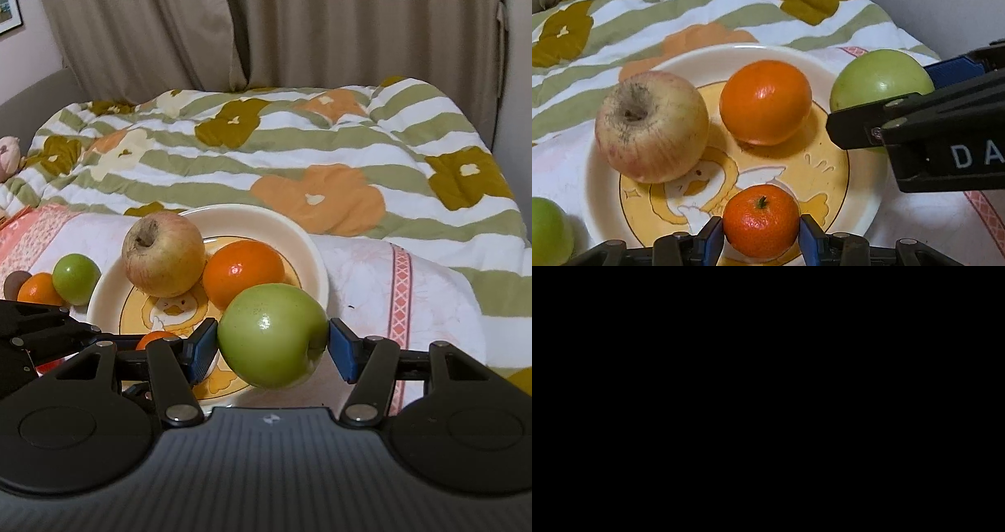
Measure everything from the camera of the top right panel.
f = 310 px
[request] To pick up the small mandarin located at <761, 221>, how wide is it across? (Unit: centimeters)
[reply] Maybe 3.7 centimeters.
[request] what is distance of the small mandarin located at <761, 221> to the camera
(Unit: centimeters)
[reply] That's 13.4 centimeters.
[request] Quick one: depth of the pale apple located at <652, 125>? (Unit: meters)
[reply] It's about 0.159 meters away.
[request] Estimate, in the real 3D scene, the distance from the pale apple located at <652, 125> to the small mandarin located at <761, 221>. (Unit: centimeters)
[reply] About 7.9 centimeters.
